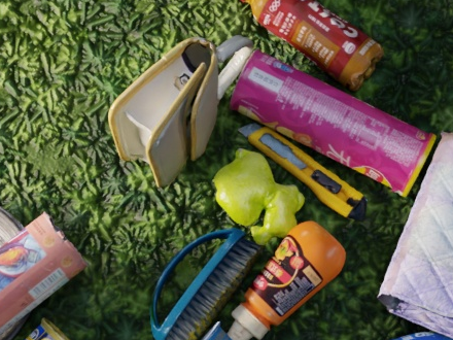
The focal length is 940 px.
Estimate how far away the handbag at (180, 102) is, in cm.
94.3
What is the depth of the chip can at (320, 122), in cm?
99.2
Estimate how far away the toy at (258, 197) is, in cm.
99.5
